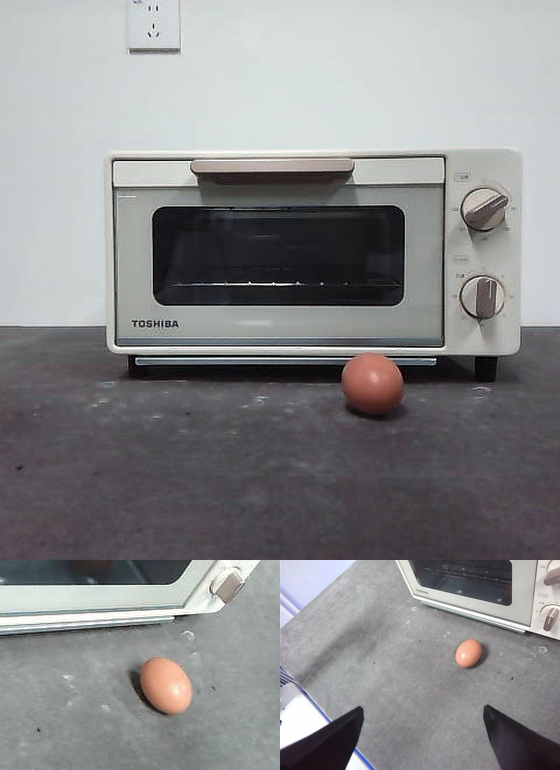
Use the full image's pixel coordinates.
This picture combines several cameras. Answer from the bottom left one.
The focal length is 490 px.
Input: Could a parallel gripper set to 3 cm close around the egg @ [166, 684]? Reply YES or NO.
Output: NO
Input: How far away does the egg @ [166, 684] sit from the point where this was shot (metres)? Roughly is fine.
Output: 0.46 m
